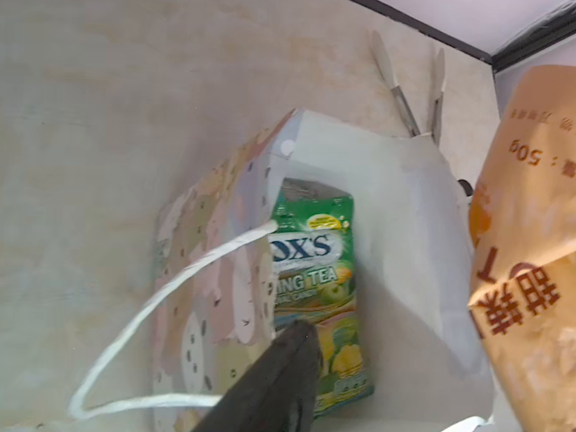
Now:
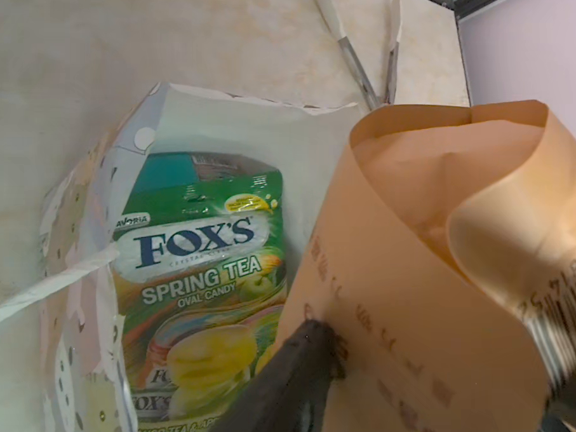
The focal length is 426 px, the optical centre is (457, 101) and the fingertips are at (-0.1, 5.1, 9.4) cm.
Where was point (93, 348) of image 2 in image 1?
[228, 318]
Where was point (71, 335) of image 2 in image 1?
[205, 310]
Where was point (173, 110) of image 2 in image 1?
[302, 128]
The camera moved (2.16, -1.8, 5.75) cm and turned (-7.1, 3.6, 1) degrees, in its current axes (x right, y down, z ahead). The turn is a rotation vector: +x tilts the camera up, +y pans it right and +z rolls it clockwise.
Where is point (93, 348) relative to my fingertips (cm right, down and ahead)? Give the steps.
In image 1: (228, 318)
Lens distortion: small
Corrected for the turn = (228, 318) rotated by (7.1, -3.6, -1) degrees = (209, 265)
Shift in x = 209 - 93 = 116 px
Pixels from centre = 209 - 457 = -248 px
Depth = (focal length * move right - pixels from centre * move ahead) / shift = (426 * 2.16 - (-248) * 5.75) / 116 = (920.16 - (-1426)) / 116 = 2346.16 / 116 = 20.2 cm
Right of the camera ~ -17.3 cm
Down from the camera ~ 10.9 cm
Offset = (right, down, depth) - fingertips = (-17.3, 10.9, 20.2) - (-0.1, 5.1, 9.4) = (-17.2, 5.8, 10.8) cm
Between the fingers? no
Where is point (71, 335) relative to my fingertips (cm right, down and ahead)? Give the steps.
In image 1: (205, 310)
Lens distortion: small
Corrected for the turn = (205, 310) rotated by (7.1, -3.6, -1) degrees = (185, 259)
Shift in x = 185 - 71 = 114 px
Pixels from centre = 185 - 457 = -272 px
Depth = (focal length * move right - pixels from centre * move ahead) / shift = (426 * 2.16 - (-272) * 5.75) / 114 = (920.16 - (-1564)) / 114 = 2484.16 / 114 = 21.8 cm
Right of the camera ~ -19.8 cm
Down from the camera ~ 11.2 cm
Offset = (right, down, depth) - fingertips = (-19.8, 11.2, 21.8) - (-0.1, 5.1, 9.4) = (-19.7, 6.1, 12.4) cm
Between the fingers? no
